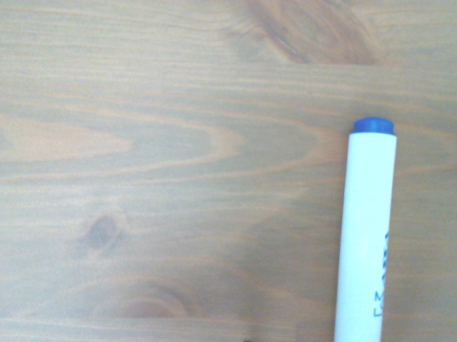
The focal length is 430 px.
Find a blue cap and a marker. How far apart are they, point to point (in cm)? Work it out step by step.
Blue cap: pixel (368, 125), depth ≈ 14.3 cm
Marker: pixel (372, 138), depth ≈ 14.1 cm
Offset across the image ≈ 0.5 cm
Depth offset = 14.3 − 14.1 = 0.2 cm
Straight-line distance = √(offset across the image² + depth offset²) = √(0.5² + 0.2²) = 0.5 cm
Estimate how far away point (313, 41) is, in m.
0.155
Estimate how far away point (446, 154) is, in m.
0.156
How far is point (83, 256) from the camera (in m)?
0.148
